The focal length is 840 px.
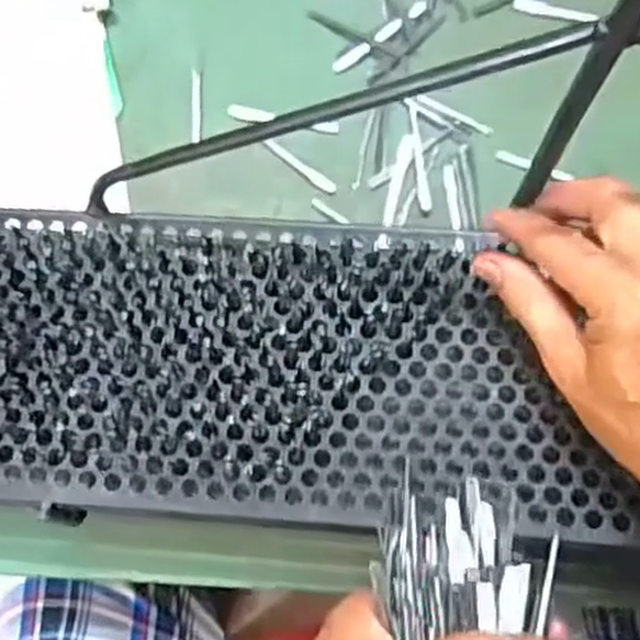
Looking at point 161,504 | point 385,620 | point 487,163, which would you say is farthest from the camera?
point 487,163

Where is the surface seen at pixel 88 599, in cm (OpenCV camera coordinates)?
(-13.9, 16.7, 50.4)

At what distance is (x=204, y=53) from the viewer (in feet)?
1.707

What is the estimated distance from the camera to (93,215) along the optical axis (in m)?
0.421

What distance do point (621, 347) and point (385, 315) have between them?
114 mm

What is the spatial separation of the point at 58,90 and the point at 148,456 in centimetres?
25.4

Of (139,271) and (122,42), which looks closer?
(139,271)

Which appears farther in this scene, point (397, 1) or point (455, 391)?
point (397, 1)

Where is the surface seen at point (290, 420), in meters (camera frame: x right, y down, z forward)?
(-0.014, 0.046, 0.388)

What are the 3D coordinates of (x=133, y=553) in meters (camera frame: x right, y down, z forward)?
(-0.098, 0.122, 0.440)

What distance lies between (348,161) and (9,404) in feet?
0.776

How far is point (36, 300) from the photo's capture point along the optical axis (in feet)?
1.325

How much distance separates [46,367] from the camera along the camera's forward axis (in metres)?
0.395

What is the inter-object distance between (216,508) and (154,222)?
0.147 metres

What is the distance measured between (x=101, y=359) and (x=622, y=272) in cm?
23.2

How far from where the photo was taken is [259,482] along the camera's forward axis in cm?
38.1

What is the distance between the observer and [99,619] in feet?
1.638

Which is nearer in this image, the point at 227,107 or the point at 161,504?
the point at 161,504

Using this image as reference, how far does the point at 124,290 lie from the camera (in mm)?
404

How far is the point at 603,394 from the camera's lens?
0.332 m

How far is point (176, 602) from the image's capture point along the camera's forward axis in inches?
20.87

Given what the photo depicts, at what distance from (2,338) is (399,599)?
0.715ft

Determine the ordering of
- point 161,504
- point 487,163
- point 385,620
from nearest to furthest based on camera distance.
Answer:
1. point 385,620
2. point 161,504
3. point 487,163
